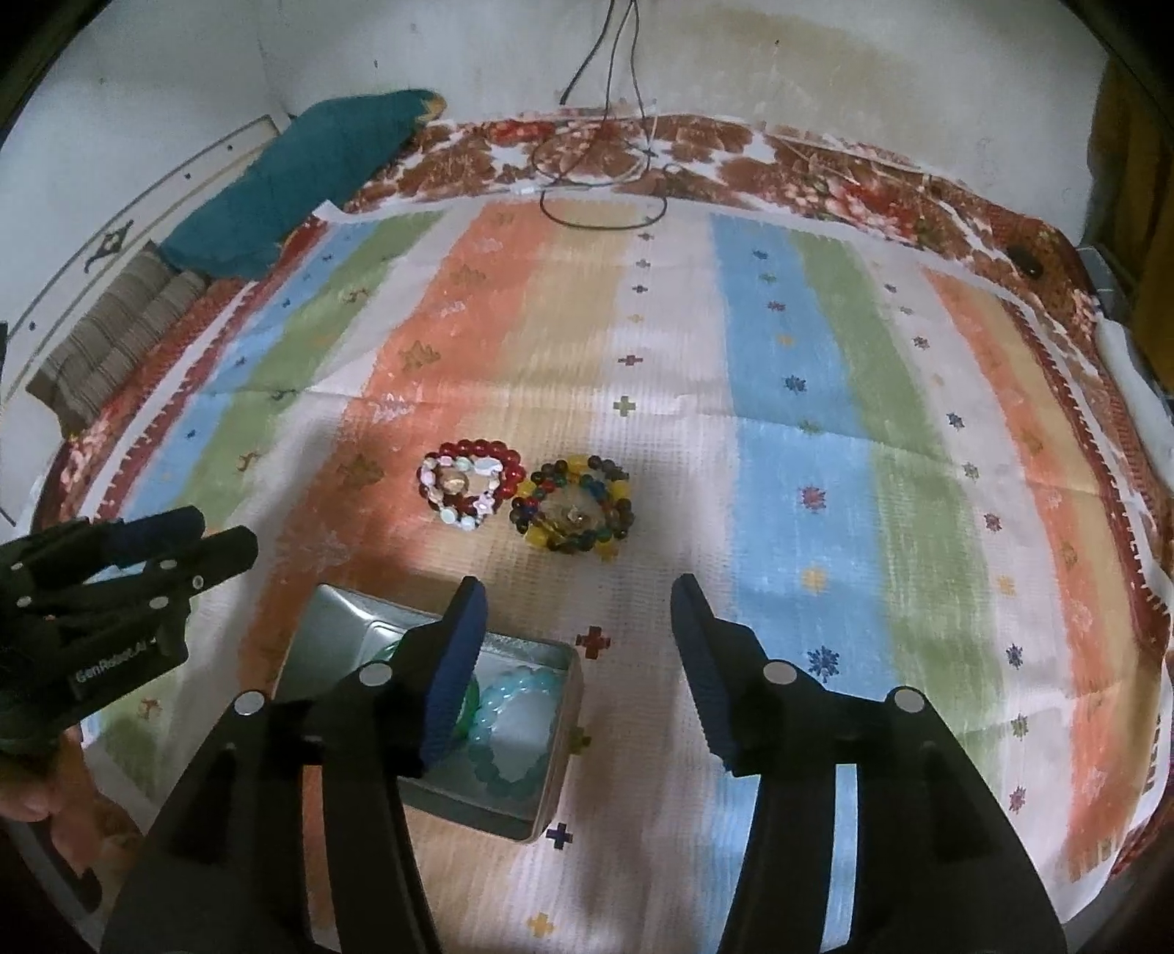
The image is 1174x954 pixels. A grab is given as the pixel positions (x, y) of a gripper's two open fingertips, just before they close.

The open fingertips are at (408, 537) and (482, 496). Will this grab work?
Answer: No

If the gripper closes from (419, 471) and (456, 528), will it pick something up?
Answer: No

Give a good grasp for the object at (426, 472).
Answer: [[413, 502], [455, 482]]

